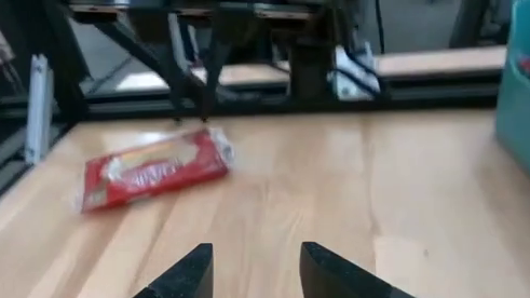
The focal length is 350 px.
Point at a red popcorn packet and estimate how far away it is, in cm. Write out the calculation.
Location: (141, 172)
Opposite edges: (81, 189), (230, 147)
Apparent size = √((230 − 81)² + (189 − 147)²) = 155 px
Actual size ≈ 17.6 cm
Depth = focal length × actual size / apparent size = 350 × 17.6 / 155 = 39.7 cm
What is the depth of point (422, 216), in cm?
29.1
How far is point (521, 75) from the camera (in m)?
0.29
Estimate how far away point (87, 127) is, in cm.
53.4
